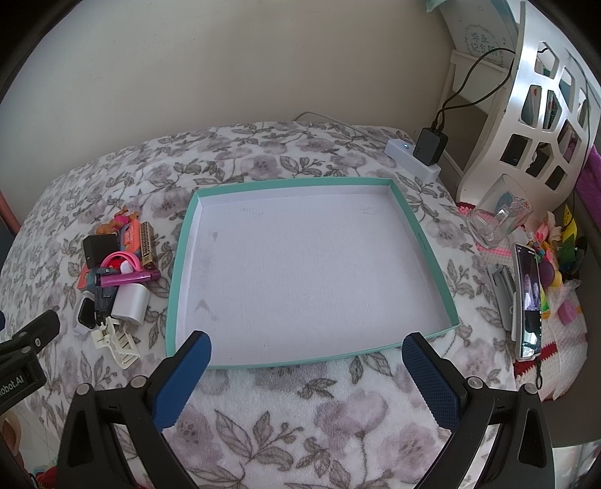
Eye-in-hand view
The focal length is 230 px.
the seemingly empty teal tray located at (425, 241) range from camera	263 mm.
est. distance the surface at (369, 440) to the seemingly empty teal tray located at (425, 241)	236 mm.
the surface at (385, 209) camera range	324 mm.
